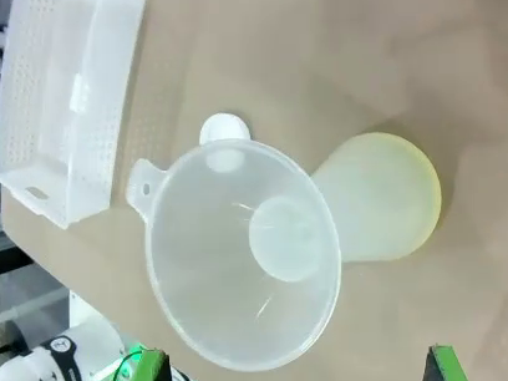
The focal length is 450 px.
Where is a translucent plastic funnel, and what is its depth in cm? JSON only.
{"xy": [244, 245], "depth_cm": 24.2}
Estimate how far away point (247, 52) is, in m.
0.406
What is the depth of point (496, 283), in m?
0.339
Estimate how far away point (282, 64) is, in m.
0.391
